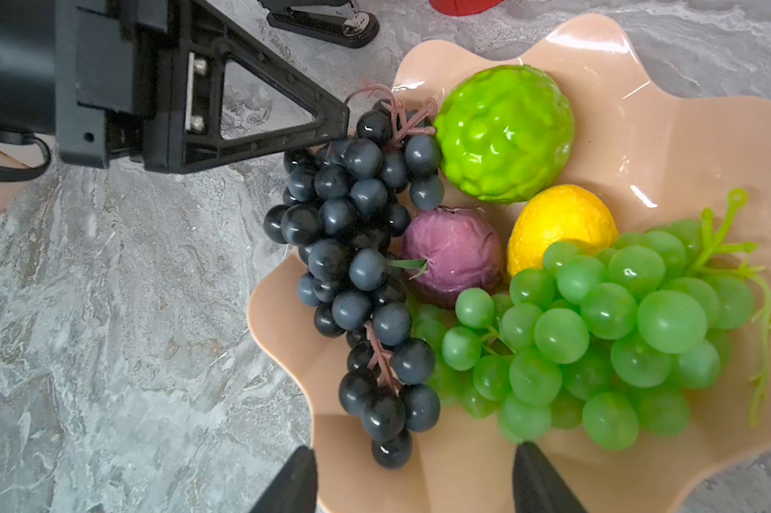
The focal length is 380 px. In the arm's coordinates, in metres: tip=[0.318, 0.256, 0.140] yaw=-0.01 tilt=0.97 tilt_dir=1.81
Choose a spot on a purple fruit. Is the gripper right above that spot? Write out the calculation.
Purple fruit: pixel (453, 257)
Going straight down, the gripper lands at: (475, 458)
Gap right in the picture ≈ -0.001 m
Gap up in the picture ≈ 0.084 m
Picture right, in the arm's axes = (cos(yaw), sin(yaw)) = (cos(-0.01), sin(-0.01)) = (1.000, -0.010)
Picture up, in the arm's axes = (-sin(yaw), cos(yaw)) = (0.010, 1.000)
Move = gap right × picture right + gap up × picture up = -0.001 × (1.000, -0.010) + 0.084 × (0.010, 1.000) = (0.000, 0.084) m
Goal = tip + move = (0.318, 0.256) + (0.000, 0.084) = (0.318, 0.340) m
Length of the move = √(0.000² + 0.084²) = 0.084 m
Lined up (within 0.02 m)? 0.084 ≥ 0.02, so no
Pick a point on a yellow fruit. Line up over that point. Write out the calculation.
Yellow fruit: pixel (558, 222)
Going straight down, the gripper lands at: (475, 458)
Gap right in the picture ≈ 0.051 m
Gap up in the picture ≈ 0.094 m
Picture right, in the arm's axes = (cos(yaw), sin(yaw)) = (cos(-0.01), sin(-0.01)) = (1.000, -0.010)
Picture up, in the arm's axes = (-sin(yaw), cos(yaw)) = (0.010, 1.000)
Move = gap right × picture right + gap up × picture up = 0.051 × (1.000, -0.010) + 0.094 × (0.010, 1.000) = (0.052, 0.093) m
Goal = tip + move = (0.318, 0.256) + (0.052, 0.093) = (0.370, 0.349) m
Length of the move = √(0.052² + 0.093²) = 0.107 m
Already lined up (within 0.02 m)? 0.107 ≥ 0.02, so no
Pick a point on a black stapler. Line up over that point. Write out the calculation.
Black stapler: pixel (320, 1)
Going straight down, the gripper lands at: (475, 458)
Gap right in the picture ≈ -0.111 m
Gap up in the picture ≈ 0.347 m
Picture right, in the arm's axes = (cos(yaw), sin(yaw)) = (cos(-0.01), sin(-0.01)) = (1.000, -0.010)
Picture up, in the arm's axes = (-sin(yaw), cos(yaw)) = (0.010, 1.000)
Move = gap right × picture right + gap up × picture up = -0.111 × (1.000, -0.010) + 0.347 × (0.010, 1.000) = (-0.108, 0.348) m
Goal = tip + move = (0.318, 0.256) + (-0.108, 0.348) = (0.210, 0.604) m
Length of the move = √((-0.108)² + 0.348²) = 0.364 m
Already lined up (within 0.02 m)? 0.364 ≥ 0.02, so no
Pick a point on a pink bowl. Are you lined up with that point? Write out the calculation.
Pink bowl: pixel (658, 110)
Going straight down, the gripper lands at: (475, 458)
Gap right in the picture ≈ 0.108 m
Gap up in the picture ≈ 0.146 m
Picture right, in the arm's axes = (cos(yaw), sin(yaw)) = (cos(-0.01), sin(-0.01)) = (1.000, -0.010)
Picture up, in the arm's axes = (-sin(yaw), cos(yaw)) = (0.010, 1.000)
Move = gap right × picture right + gap up × picture up = 0.108 × (1.000, -0.010) + 0.146 × (0.010, 1.000) = (0.109, 0.145) m
Goal = tip + move = (0.318, 0.256) + (0.109, 0.145) = (0.427, 0.401) m
Length of the move = √(0.109² + 0.145²) = 0.181 m
Lined up (within 0.02 m)? 0.181 ≥ 0.02, so no
